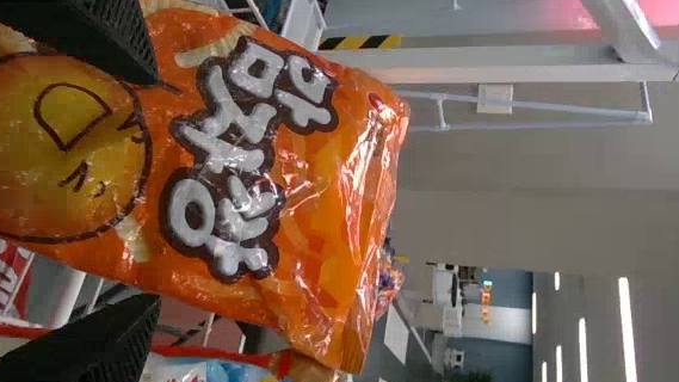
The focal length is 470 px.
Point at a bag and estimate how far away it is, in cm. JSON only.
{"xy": [227, 189], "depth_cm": 20.0}
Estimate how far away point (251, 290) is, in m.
0.202
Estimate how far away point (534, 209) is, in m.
1.623
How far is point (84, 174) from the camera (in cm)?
18.6
